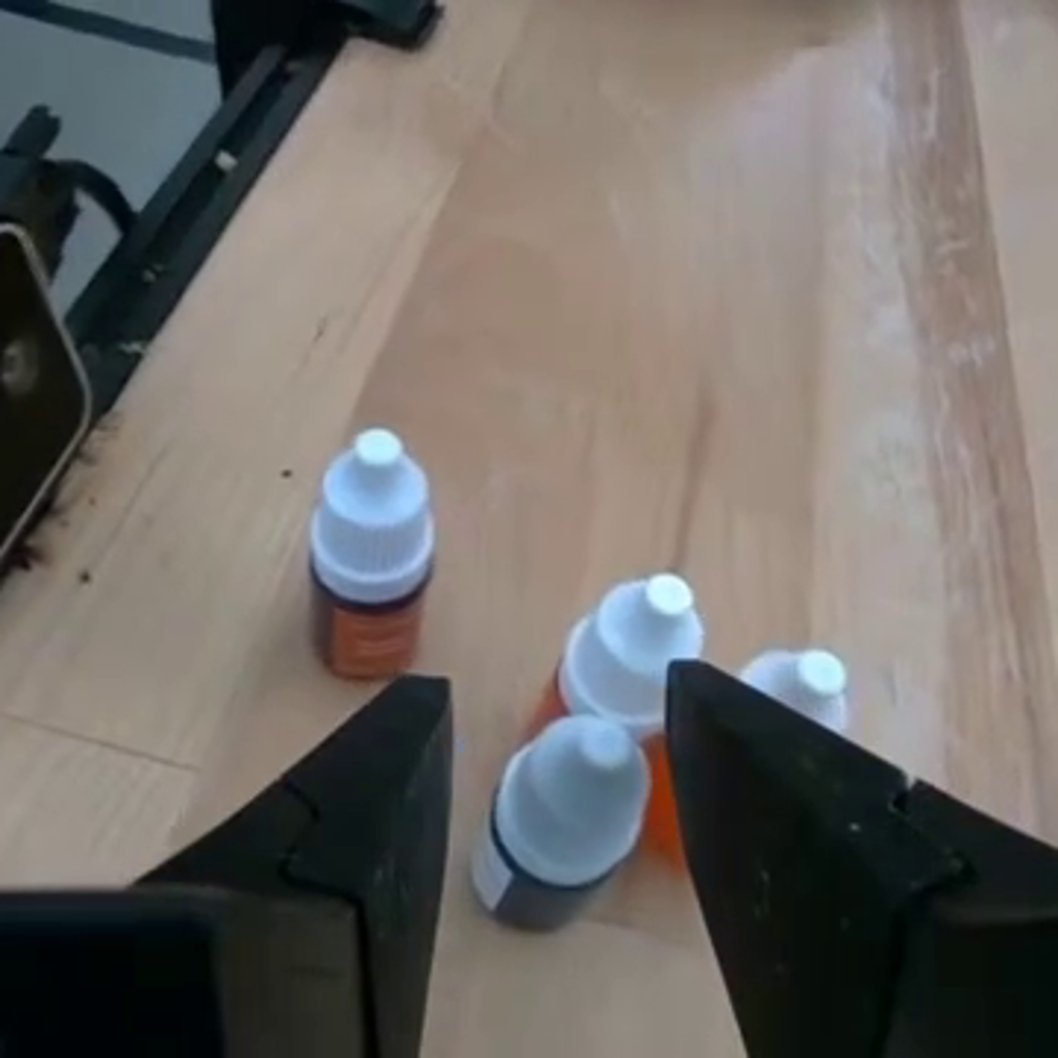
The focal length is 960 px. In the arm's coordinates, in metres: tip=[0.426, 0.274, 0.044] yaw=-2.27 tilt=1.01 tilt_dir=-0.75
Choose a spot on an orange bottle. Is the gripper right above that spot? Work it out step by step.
Orange bottle: at (633, 674)
Where the gripper would land: (557, 704)
Error right in the picture ≈ 0.010 m
Error up in the picture ≈ 0.007 m
Picture right, in the arm's axes = (cos(yaw), sin(yaw)) = (cos(-2.27), sin(-2.27)) = (-0.644, -0.765)
Picture up, in the arm's axes = (-sin(yaw), cos(yaw)) = (0.765, -0.644)
Move = error right × picture right + error up × picture up = 0.010 × (-0.644, -0.765) + 0.007 × (0.765, -0.644) = (-0.001, -0.012) m
Target = tip + move = (0.426, 0.274) + (-0.001, -0.012) = (0.425, 0.262) m
Distance to move = √((-0.001)² + (-0.012)²) = 0.012 m
Lined up (within 0.02 m)? 0.012 < 0.02, so yes
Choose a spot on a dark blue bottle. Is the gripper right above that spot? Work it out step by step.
Dark blue bottle: at (559, 830)
Where the gripper would land: (557, 704)
Error right in the picture ≈ 0.000 m
Error up in the picture ≈ -0.011 m
Picture right, in the arm's axes = (cos(yaw), sin(yaw)) = (cos(-2.27), sin(-2.27)) = (-0.644, -0.765)
Picture up, in the arm's axes = (-sin(yaw), cos(yaw)) = (0.765, -0.644)
Move = error right × picture right + error up × picture up = 0.000 × (-0.644, -0.765) + (-0.011) × (0.765, -0.644) = (-0.008, 0.007) m
Target = tip + move = (0.426, 0.274) + (-0.008, 0.007) = (0.418, 0.281) m
Distance to move = √((-0.008)² + 0.007²) = 0.011 m
Lined up (within 0.02 m)? 0.011 < 0.02, so yes
